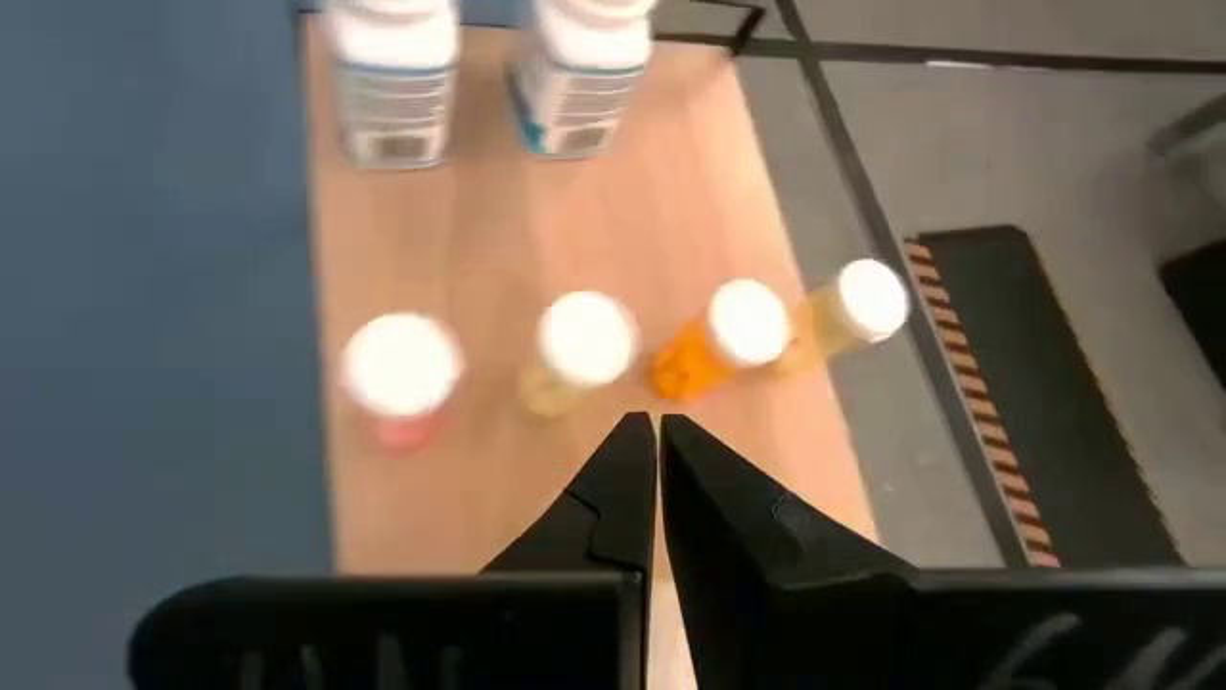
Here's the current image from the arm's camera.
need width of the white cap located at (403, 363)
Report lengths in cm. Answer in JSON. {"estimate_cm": 2.7}
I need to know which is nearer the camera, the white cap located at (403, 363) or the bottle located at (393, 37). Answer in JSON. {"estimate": "white cap"}
